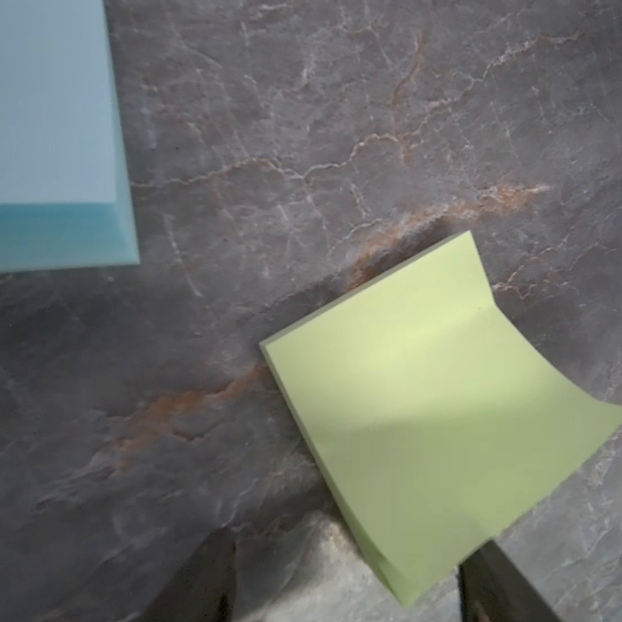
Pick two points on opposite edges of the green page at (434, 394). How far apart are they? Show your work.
Actual size ≈ 8.4 cm
Endpoints: (326, 481), (516, 329)
Size in the image = √((516 - 326)² + (481 - 329)²) = 243 px
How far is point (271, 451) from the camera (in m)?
0.109
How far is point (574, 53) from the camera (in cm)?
16.3
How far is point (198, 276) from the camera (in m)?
0.102
